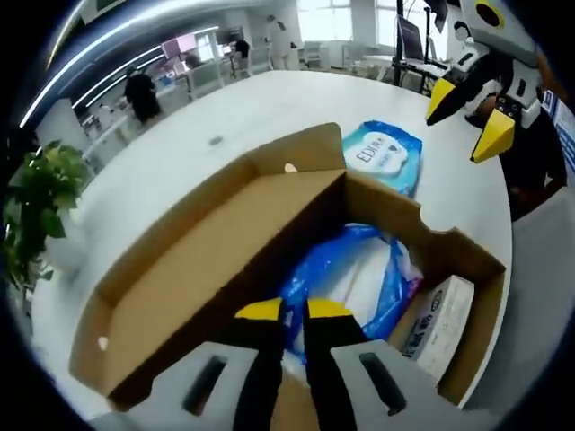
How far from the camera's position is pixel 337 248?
5.30 inches

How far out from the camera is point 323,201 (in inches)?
5.12

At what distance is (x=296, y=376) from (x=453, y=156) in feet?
1.406

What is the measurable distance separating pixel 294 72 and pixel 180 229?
968 millimetres

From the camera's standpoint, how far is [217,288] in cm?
9.1

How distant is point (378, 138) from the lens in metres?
0.247

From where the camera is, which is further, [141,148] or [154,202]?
[141,148]

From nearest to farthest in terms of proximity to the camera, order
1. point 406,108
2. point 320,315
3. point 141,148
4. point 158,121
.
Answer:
1. point 320,315
2. point 406,108
3. point 141,148
4. point 158,121

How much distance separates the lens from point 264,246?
10.5 cm

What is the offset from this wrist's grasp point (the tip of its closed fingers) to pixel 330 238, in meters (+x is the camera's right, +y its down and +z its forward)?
(0.030, -0.032, 0.020)

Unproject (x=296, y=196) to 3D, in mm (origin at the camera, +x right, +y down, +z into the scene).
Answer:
(1, -13, 138)

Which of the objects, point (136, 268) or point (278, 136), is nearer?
point (136, 268)

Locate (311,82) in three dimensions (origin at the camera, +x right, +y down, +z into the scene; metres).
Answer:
(0.065, -0.511, 0.606)

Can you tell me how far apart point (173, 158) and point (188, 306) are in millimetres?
403

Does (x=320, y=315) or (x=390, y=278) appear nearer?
(x=320, y=315)

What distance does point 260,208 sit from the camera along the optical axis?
0.155 meters

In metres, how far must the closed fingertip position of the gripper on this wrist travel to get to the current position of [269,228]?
0.044

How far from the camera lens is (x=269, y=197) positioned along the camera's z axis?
0.164 m

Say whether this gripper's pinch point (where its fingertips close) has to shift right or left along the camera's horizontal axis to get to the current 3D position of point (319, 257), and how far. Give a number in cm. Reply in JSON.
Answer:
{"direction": "right", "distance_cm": 2.0}

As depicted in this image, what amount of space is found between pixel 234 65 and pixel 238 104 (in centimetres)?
296.6

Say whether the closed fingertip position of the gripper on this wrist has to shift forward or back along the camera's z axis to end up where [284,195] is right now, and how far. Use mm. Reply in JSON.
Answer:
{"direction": "forward", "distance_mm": 27}

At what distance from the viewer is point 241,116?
44.6cm

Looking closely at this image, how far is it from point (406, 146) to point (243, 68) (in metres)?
3.184

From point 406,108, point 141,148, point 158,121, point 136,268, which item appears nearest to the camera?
point 136,268

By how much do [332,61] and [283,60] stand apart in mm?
1704

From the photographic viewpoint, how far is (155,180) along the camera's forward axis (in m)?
0.328

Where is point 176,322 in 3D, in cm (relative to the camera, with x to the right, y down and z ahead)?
(-6.7, 6.2, 8.0)
